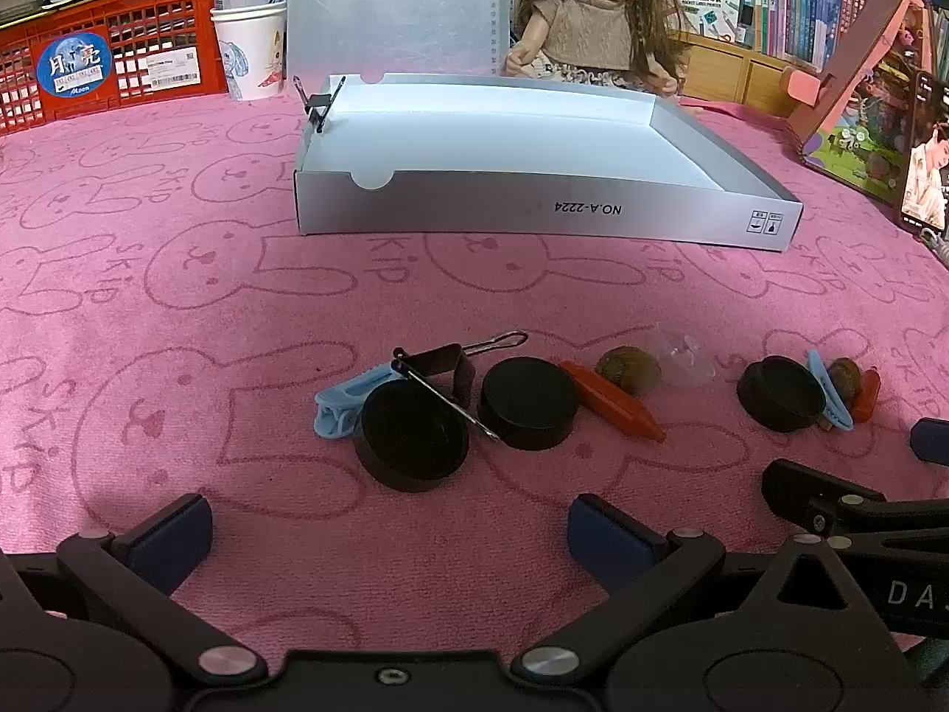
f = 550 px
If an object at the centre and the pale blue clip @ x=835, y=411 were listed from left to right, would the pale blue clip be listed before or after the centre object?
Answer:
after
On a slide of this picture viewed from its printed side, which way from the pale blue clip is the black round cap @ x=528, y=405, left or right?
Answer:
left
